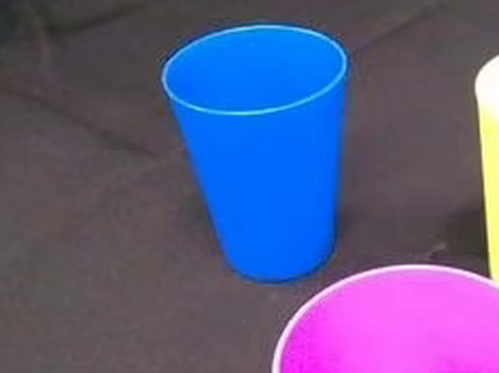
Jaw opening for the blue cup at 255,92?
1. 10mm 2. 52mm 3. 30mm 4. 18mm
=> 2
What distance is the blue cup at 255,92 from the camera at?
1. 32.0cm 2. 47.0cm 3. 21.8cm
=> 1
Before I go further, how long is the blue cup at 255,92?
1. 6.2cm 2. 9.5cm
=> 2
